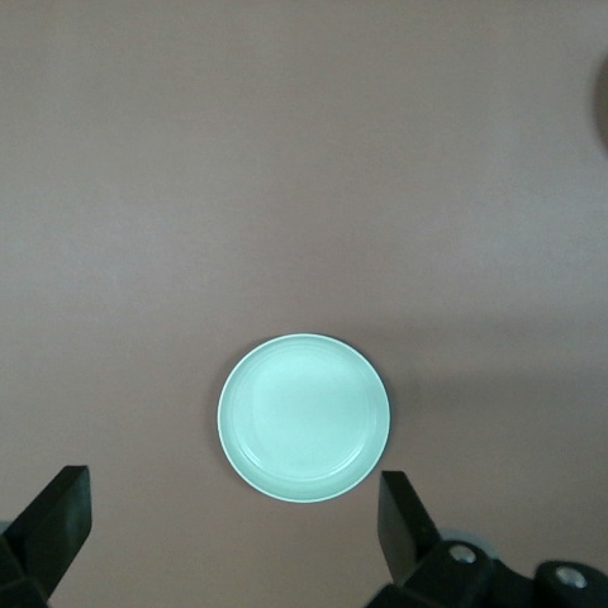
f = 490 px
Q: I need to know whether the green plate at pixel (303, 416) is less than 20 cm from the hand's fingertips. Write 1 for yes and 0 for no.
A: 0
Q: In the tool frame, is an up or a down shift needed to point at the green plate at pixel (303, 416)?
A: down
